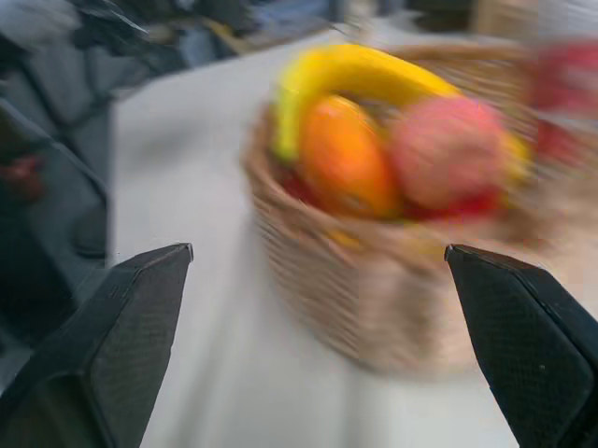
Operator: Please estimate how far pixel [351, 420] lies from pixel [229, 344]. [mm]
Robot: 87
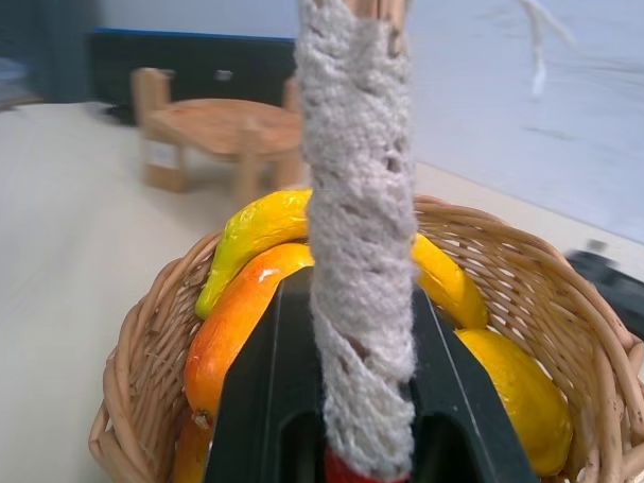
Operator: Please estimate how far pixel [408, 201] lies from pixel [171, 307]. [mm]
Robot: 148
